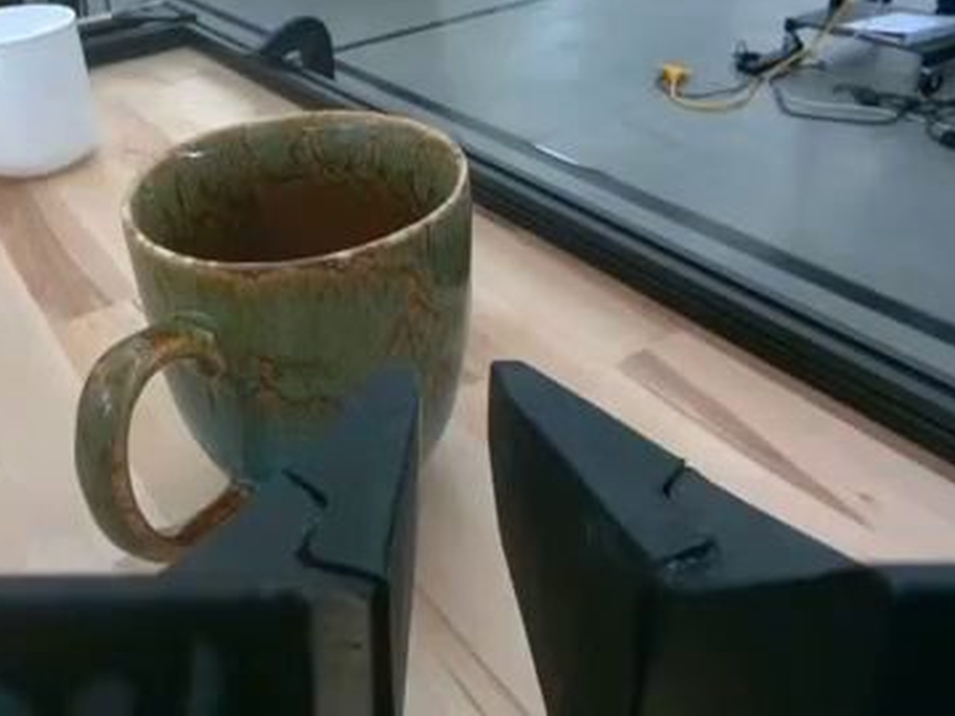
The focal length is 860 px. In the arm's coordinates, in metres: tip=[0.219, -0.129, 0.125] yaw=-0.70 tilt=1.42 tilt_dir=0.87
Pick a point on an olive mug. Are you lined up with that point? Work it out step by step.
Olive mug: at (290, 303)
Going straight down, the gripper lands: below the image
Gap right in the image ~ -0.030 m
Gap up in the image ~ 0.093 m
Image right, in the arm's axes = (cos(yaw), sin(yaw)) = (cos(-0.70), sin(-0.70)) = (0.765, -0.644)
Image up, in the arm's axes = (-sin(yaw), cos(yaw)) = (0.644, 0.765)
Move = gap right * image right + gap up * image up = -0.030 * (0.765, -0.644) + 0.093 * (0.644, 0.765) = (0.037, 0.090) m
New position = tip + move = (0.219, -0.129) + (0.037, 0.090) = (0.256, -0.039) m
Length of the move = sqrt(0.037**2 + 0.090**2) = 0.097 m
Lined up (within 0.02 m)? 0.097 >= 0.02, so no
